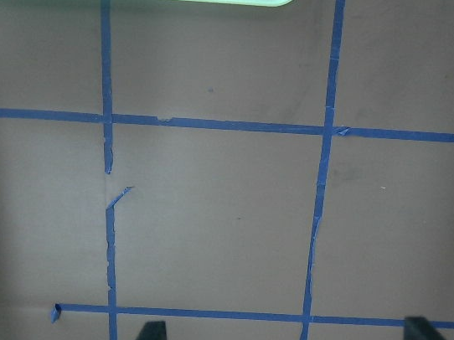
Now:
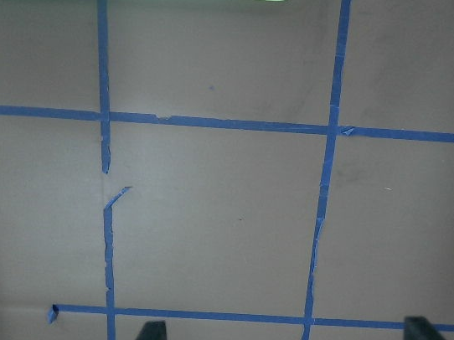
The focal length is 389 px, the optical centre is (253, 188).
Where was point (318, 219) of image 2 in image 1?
[315, 218]
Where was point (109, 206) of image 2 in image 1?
[111, 206]
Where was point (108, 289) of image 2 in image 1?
[110, 288]
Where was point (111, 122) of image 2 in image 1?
[114, 124]
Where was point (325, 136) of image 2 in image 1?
[321, 137]
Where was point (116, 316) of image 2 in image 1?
[118, 315]
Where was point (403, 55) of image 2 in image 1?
[395, 58]
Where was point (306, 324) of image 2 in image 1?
[305, 322]
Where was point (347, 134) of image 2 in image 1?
[342, 134]
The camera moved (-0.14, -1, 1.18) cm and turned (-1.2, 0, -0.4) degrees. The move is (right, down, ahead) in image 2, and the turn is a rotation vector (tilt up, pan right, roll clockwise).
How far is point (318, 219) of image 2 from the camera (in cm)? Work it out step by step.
Same point in image 1: (315, 218)
Lens distortion: small
With the camera's turn undone = (315, 218) rotated by (1.2, 0, 0.4) degrees = (315, 210)
Parallax in y = 210 - 219 = -9 px, too small to triangulate
Depth ≈ 44.8 cm
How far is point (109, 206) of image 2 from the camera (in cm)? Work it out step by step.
Same point in image 1: (111, 206)
Lens distortion: small
With the camera's turn undone = (111, 206) rotated by (1.2, 0, 0.4) degrees = (111, 197)
Parallax in y = 197 - 206 = -9 px, too small to triangulate
Depth ≈ 43.9 cm
